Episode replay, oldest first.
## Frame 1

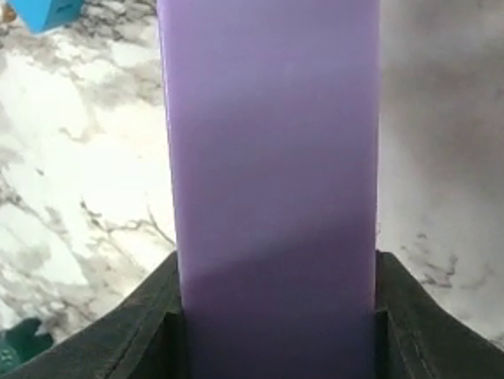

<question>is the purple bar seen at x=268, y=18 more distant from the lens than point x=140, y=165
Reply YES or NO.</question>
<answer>NO</answer>
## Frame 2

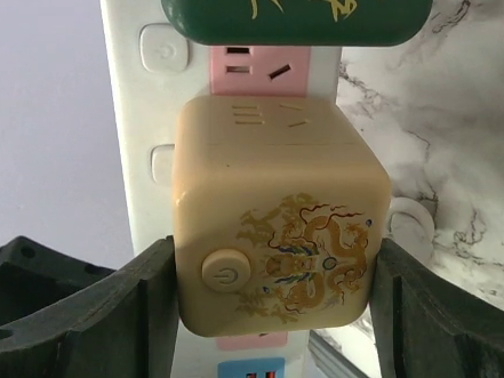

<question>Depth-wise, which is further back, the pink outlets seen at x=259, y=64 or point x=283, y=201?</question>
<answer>pink outlets seen at x=259, y=64</answer>
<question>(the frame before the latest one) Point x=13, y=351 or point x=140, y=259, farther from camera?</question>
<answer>point x=13, y=351</answer>
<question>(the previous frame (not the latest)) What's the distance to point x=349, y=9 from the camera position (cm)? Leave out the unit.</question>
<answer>9.2</answer>
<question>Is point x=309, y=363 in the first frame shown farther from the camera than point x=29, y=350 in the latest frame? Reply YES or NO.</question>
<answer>YES</answer>
